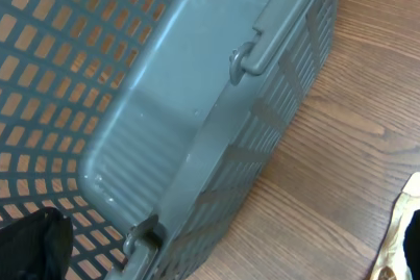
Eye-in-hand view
From the end effector fingertips to the grey basket located at (155, 129) it is thirty-eight centimetres.
